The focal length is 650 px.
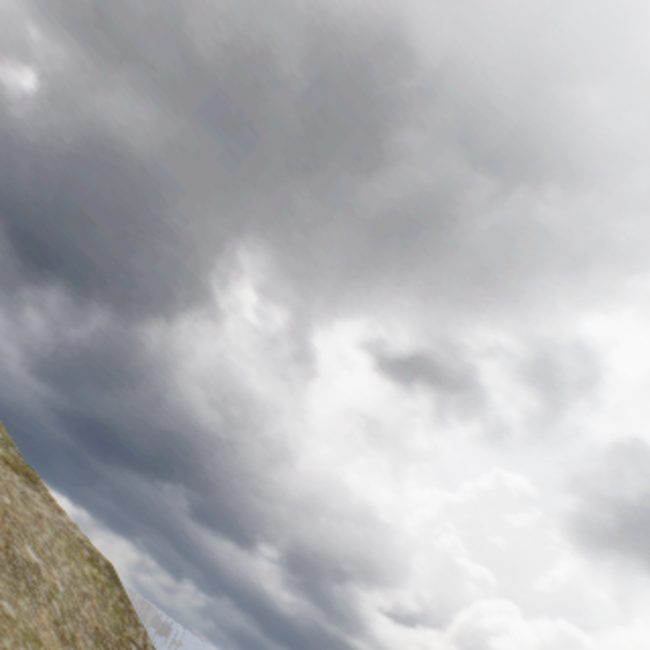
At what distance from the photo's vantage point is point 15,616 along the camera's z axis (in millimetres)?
27354

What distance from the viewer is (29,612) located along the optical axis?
3020 centimetres

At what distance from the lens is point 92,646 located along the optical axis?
36383 millimetres

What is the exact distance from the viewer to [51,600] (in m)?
34.5

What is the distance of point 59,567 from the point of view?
130 ft
